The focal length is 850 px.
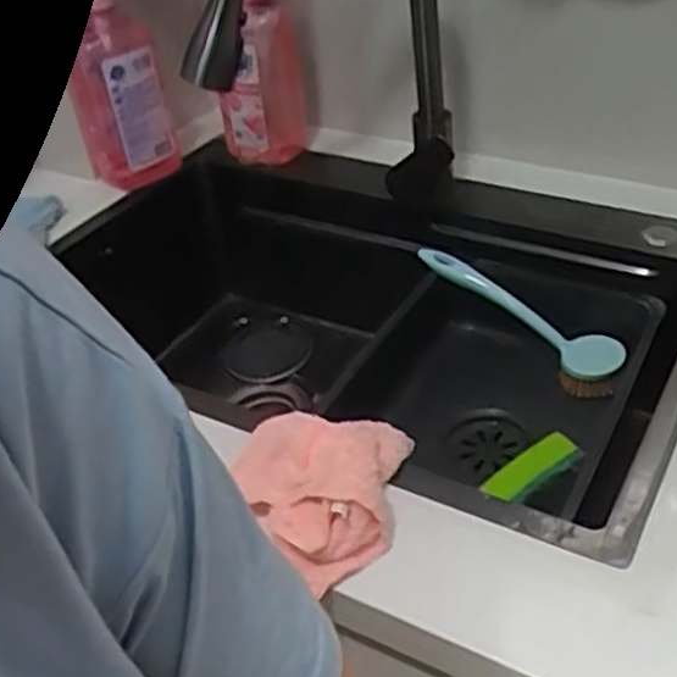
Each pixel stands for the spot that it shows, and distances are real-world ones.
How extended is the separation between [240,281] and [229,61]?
1.236 ft

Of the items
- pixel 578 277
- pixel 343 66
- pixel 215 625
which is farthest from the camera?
pixel 343 66

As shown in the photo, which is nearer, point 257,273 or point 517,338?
point 517,338

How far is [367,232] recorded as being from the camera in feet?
3.106

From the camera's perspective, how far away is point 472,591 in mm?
539

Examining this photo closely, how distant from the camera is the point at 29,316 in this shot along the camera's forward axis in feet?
0.756

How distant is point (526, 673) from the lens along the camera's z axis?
0.486 meters

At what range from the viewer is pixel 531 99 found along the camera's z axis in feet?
3.174

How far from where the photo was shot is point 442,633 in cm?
51.0

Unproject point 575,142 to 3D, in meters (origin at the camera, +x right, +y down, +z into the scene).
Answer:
(0.268, -0.222, 0.941)

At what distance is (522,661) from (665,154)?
586 millimetres

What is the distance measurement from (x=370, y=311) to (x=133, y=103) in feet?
1.152

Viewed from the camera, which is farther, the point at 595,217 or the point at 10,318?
the point at 595,217

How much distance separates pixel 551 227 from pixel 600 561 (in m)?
0.401

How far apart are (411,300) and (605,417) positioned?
0.258 meters

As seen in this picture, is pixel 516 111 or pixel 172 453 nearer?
pixel 172 453

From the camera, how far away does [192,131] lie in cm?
111.8

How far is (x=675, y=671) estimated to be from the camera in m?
0.477

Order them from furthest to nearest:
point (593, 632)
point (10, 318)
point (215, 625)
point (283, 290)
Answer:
point (283, 290) → point (593, 632) → point (215, 625) → point (10, 318)

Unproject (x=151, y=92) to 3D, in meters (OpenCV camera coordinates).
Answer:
(-0.207, -0.274, 0.953)

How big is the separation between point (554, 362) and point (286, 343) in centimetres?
34.8

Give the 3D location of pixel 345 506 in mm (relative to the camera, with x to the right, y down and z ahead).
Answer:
(5, 108, 545)

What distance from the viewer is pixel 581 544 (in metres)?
0.548
